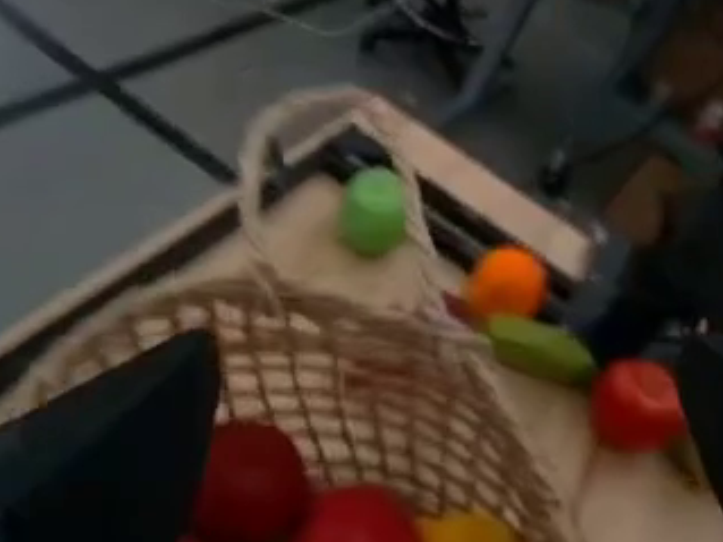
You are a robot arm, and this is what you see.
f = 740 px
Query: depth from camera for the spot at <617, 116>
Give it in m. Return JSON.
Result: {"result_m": 2.44}
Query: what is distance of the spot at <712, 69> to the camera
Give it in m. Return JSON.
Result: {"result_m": 2.22}
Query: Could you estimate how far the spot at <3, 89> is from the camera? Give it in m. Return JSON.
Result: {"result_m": 1.91}
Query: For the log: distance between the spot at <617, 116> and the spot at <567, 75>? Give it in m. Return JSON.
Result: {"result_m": 0.64}
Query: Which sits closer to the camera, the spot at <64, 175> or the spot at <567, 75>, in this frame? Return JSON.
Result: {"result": "spot at <64, 175>"}
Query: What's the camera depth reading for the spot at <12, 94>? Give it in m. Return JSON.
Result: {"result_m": 1.91}
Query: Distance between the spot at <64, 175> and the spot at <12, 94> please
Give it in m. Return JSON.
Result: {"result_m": 0.32}
